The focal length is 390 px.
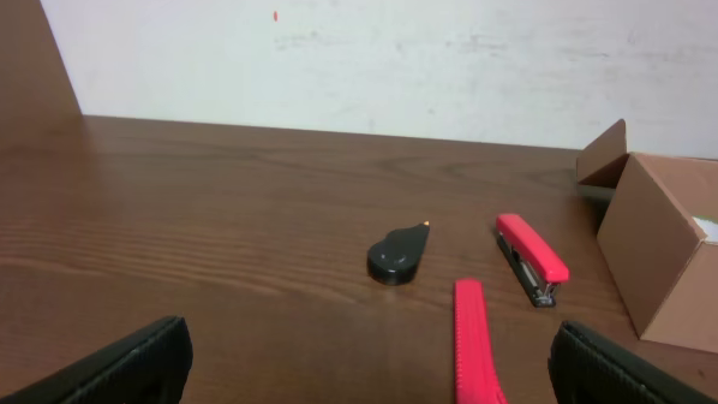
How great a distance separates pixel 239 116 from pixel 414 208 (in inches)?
13.58

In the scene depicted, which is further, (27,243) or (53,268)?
(27,243)

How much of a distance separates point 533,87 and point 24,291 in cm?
61.2

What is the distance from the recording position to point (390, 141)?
593 millimetres

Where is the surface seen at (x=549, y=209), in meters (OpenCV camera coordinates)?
(0.221, 0.009, 0.445)

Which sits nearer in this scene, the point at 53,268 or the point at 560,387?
the point at 560,387

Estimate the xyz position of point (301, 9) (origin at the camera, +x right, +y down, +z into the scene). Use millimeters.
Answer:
(-77, -260, 525)

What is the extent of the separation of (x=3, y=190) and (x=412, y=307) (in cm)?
48.7

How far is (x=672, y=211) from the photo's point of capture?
0.267m

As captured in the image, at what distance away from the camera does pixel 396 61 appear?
547mm

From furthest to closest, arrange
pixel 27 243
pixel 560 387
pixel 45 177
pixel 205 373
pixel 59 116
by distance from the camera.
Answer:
1. pixel 59 116
2. pixel 45 177
3. pixel 27 243
4. pixel 205 373
5. pixel 560 387

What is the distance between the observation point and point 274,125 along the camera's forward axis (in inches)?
24.67

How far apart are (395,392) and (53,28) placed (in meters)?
0.697

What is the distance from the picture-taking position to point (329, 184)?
1.581ft

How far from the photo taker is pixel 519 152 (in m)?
0.575

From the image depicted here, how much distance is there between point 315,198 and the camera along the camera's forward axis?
0.455 m

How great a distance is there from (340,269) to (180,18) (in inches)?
17.50

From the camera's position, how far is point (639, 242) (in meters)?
0.309

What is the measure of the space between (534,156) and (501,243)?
23.6 centimetres

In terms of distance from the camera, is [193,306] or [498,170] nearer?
[193,306]

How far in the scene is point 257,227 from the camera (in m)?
0.405

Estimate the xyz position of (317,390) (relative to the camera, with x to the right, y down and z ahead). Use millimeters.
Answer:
(-27, 124, 256)

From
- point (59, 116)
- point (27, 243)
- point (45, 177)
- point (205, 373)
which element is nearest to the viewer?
point (205, 373)
